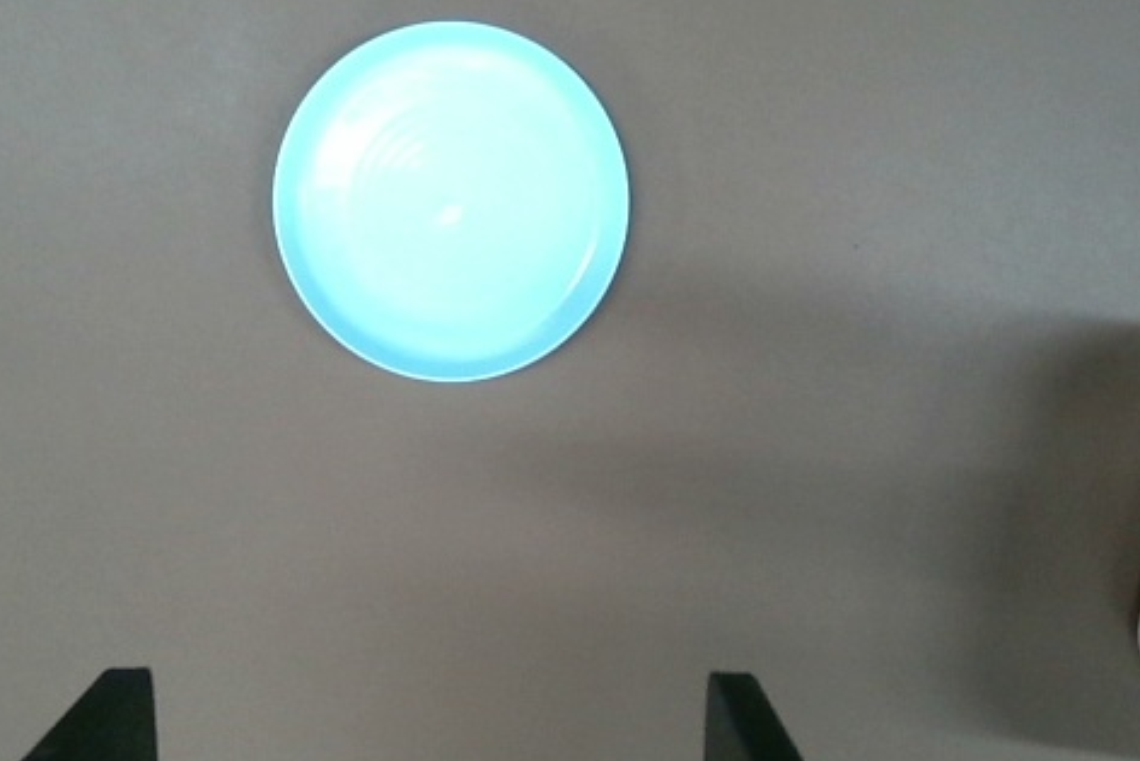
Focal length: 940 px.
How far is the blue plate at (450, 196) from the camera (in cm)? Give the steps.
Physical size ≈ 18.5 cm
Edges: (450, 22), (450, 380)
Apparent size = 380 - 22 = 358 px
Depth = focal length * physical size / apparent size = 940 * 18.5 / 358 = 48.6 cm
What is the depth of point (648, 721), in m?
0.559
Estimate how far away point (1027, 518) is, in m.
0.535
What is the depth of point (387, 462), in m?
0.531
